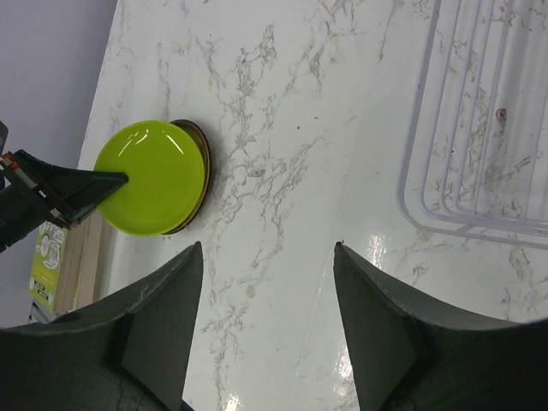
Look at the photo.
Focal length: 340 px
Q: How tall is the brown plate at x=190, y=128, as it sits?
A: 2.5 cm
